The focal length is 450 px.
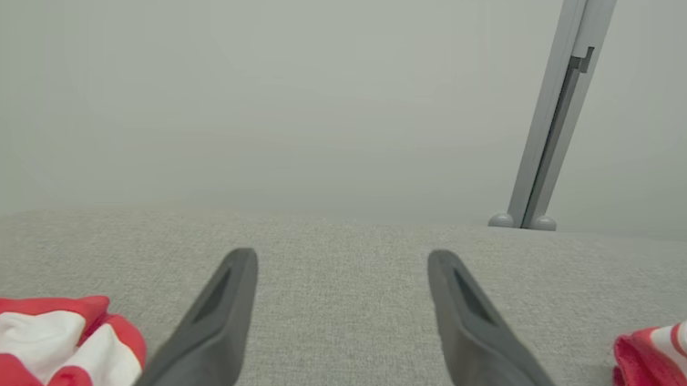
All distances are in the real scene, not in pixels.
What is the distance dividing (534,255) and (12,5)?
0.735 m

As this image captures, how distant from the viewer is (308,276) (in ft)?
1.068

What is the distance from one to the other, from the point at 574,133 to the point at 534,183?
3.73 inches

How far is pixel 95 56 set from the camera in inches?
25.66

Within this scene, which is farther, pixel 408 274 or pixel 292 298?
pixel 408 274

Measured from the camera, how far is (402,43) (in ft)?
2.041

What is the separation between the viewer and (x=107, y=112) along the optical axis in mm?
686

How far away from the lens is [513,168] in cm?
68.9

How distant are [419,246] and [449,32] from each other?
1.174 feet

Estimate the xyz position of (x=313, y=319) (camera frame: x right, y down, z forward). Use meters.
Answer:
(-0.019, 0.081, 0.279)

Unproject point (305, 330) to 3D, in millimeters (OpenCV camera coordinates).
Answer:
(-23, 85, 269)

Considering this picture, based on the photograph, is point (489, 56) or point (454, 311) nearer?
point (454, 311)

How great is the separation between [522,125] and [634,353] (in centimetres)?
48.5

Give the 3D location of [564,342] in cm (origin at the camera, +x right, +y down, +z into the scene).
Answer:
(13.7, 9.3, 26.6)

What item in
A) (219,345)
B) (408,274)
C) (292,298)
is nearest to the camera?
(219,345)

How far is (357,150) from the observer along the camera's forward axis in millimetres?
690

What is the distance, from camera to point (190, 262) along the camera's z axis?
0.338m

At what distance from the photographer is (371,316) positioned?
0.284 m

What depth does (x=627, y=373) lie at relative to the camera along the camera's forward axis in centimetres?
22.1

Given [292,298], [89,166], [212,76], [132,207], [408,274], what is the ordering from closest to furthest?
[292,298] < [408,274] < [132,207] < [212,76] < [89,166]

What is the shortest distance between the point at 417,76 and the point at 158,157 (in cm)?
41.6

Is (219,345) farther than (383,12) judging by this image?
No

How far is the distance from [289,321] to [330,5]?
1.527 ft
